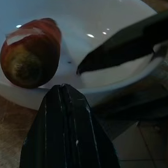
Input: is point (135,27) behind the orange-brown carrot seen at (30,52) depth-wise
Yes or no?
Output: Yes
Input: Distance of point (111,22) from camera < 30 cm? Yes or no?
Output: Yes
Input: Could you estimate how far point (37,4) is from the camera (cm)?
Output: Around 22.5 cm
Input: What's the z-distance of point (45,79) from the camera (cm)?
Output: Around 12.2 cm
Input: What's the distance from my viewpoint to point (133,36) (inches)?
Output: Around 6.2 in
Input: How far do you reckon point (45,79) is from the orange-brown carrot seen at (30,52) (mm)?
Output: Around 17 mm
